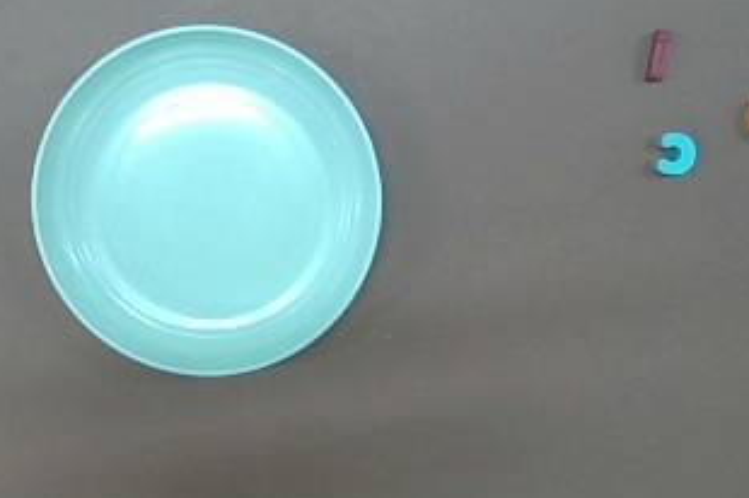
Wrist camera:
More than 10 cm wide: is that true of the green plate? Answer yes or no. yes
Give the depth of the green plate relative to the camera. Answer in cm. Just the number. 54.6
